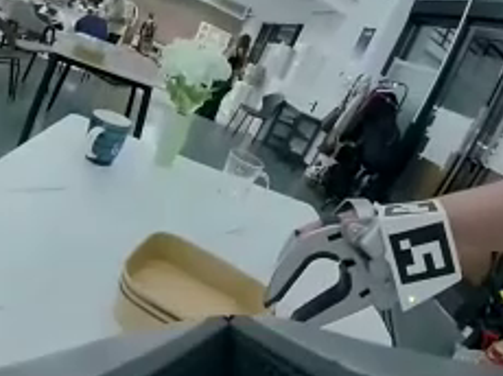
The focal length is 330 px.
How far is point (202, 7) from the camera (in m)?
4.434
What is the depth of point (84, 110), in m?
2.741
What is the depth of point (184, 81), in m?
0.606
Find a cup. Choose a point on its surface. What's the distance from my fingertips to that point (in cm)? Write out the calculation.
Where the fingertips would meet: at (253, 307), depth ~ 11.0 cm
Cup: at (108, 134), depth ~ 57.2 cm
Ahead = object depth - fingertip depth = 57.2 - 11.0 = 46.2 cm
Right of the fingertips ~ -22.8 cm
Down from the fingertips ~ -9.2 cm
Total distance = sqrt(ahead**2 + right**2 + down**2) = sqrt(46.2**2 + (-22.8)**2 + (-9.2)**2) = 52.3 cm
